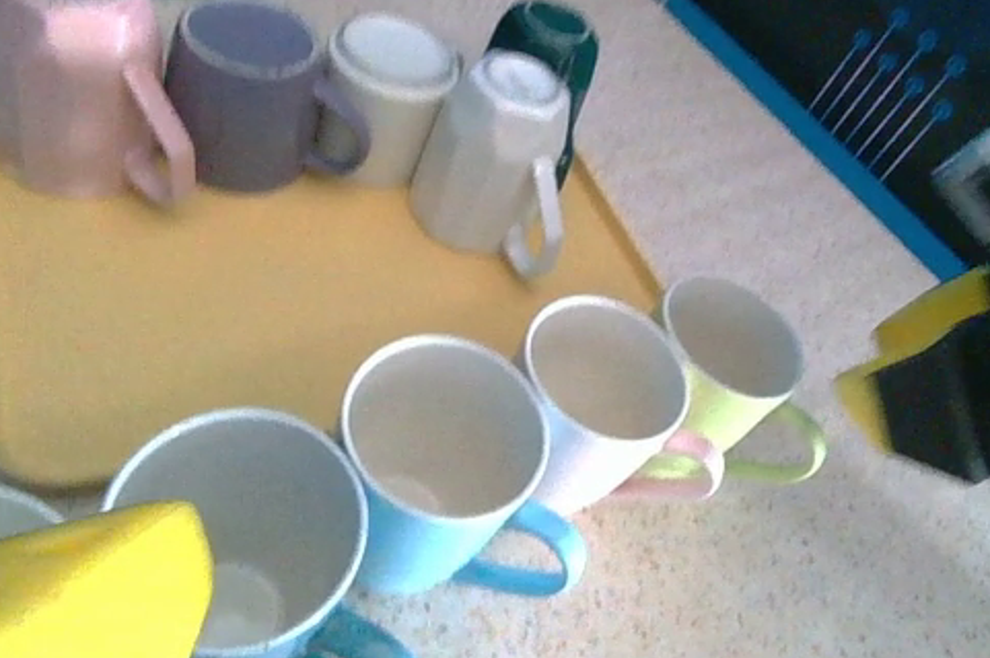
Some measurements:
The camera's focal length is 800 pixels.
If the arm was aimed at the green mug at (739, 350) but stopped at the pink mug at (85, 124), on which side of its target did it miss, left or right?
left
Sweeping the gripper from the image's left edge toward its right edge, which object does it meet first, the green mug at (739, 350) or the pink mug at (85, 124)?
the pink mug
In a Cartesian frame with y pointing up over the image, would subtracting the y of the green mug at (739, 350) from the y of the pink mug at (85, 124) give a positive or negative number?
positive
